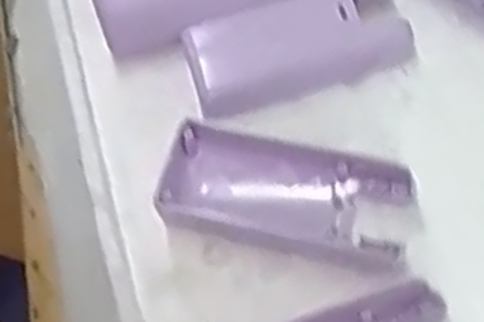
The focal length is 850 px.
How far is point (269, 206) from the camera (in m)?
0.366
